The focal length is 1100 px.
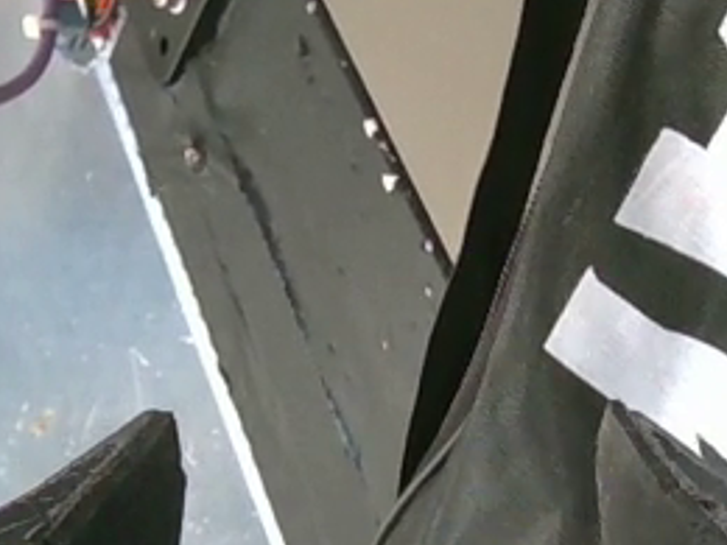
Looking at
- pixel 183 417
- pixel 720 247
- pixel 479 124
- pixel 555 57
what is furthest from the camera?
pixel 183 417

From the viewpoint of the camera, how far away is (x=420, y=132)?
0.920 ft

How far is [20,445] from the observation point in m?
0.56

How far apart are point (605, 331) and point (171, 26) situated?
0.744 feet

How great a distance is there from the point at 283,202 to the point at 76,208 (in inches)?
6.72

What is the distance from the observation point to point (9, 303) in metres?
0.56

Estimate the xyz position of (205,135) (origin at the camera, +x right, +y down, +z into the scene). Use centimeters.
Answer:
(-5.2, -4.6, 36.9)

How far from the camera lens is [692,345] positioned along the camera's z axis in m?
0.18

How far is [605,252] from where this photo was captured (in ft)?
0.61

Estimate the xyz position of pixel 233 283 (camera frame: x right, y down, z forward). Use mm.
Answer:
(-42, 4, 363)

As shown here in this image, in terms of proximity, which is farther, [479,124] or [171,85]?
[171,85]

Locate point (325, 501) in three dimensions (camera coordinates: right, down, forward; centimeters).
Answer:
(-1.1, 6.8, 32.7)

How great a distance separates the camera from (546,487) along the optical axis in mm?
213

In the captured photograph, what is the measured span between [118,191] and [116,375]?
0.08 metres

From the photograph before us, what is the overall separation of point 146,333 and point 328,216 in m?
0.14

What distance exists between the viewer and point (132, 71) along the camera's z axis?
1.349 ft

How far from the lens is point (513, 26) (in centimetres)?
24.8

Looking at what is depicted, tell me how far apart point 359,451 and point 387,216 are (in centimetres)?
6.9

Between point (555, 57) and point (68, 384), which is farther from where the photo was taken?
point (68, 384)

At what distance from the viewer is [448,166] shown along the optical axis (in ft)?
0.89

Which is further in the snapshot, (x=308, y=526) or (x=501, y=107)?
(x=308, y=526)

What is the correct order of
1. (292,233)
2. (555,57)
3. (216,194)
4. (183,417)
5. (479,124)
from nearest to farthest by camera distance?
1. (555,57)
2. (479,124)
3. (292,233)
4. (216,194)
5. (183,417)

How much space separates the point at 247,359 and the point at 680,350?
0.656 ft
